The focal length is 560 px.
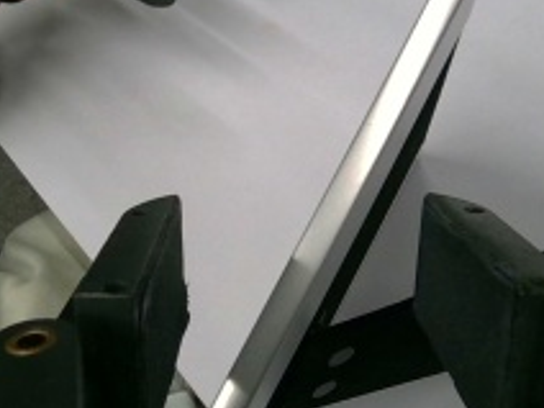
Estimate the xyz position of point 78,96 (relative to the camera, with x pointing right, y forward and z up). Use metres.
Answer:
(-0.128, 0.362, 0.071)

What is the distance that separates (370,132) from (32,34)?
37.6 centimetres

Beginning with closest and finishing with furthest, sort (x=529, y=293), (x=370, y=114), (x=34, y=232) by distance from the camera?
(x=529, y=293)
(x=370, y=114)
(x=34, y=232)

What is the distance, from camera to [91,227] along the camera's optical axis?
0.33 metres

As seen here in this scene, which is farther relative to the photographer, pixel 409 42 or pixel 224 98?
pixel 224 98

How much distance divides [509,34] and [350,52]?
0.254 ft

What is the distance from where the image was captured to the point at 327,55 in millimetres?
303

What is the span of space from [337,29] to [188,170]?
113 millimetres

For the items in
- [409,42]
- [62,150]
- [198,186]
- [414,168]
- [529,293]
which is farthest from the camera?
[62,150]

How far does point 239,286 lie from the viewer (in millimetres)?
281

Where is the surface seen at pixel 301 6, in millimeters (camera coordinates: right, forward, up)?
(17, 318, 113)

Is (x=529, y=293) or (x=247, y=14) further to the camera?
(x=247, y=14)

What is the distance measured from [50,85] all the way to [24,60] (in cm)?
3.8

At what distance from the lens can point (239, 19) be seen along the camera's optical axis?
1.089ft

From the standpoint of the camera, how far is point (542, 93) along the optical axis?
254mm

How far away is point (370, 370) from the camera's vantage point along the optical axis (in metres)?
0.24

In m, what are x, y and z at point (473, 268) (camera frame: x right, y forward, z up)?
(0.029, 0.081, -0.009)

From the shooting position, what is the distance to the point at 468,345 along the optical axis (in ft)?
0.27

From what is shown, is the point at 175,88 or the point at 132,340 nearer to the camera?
the point at 132,340

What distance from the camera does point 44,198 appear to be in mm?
348

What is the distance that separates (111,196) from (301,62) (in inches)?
5.30

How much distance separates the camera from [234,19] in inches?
13.13

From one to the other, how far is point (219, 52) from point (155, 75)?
0.145ft
